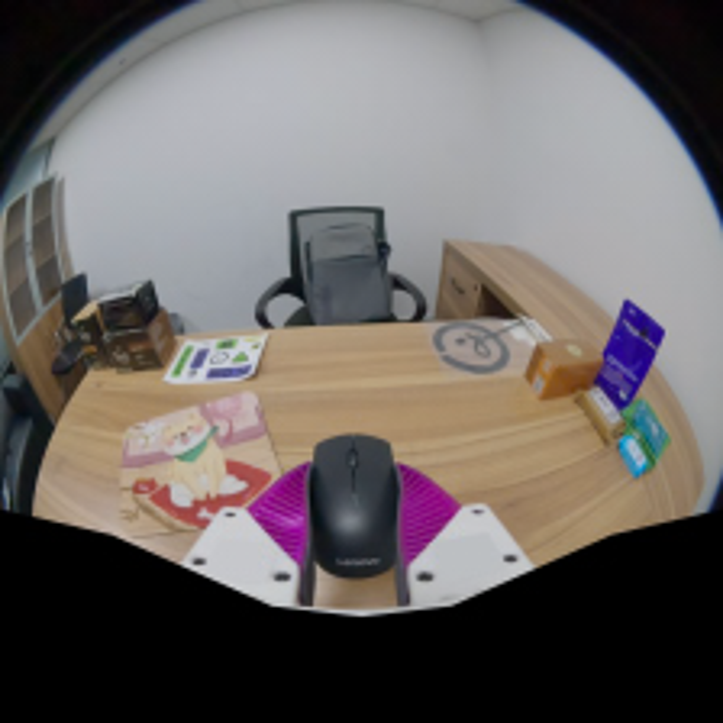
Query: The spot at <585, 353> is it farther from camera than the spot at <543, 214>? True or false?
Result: false
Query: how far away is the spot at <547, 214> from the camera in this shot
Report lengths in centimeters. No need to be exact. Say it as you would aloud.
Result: ninety-eight centimetres
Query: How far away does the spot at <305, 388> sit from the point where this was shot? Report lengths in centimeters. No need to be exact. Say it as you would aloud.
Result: forty-four centimetres
